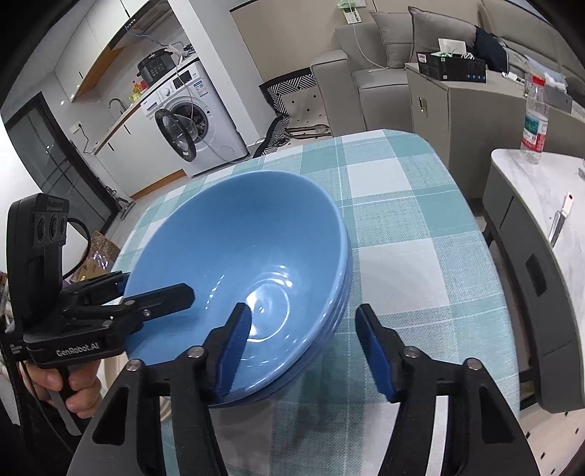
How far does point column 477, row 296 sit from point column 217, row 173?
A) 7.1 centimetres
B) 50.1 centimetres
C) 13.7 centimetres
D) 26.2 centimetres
B)
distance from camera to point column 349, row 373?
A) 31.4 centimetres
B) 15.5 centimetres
B)
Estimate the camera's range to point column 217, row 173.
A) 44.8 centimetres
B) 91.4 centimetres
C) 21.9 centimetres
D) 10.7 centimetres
A)
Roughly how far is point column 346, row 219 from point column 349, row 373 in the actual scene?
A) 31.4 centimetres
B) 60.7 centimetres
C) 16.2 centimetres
C)
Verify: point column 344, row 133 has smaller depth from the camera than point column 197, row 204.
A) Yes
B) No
B)
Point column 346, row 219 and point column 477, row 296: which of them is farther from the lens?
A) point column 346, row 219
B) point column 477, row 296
A)
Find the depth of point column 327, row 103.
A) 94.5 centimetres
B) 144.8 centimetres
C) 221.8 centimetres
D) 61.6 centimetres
A)
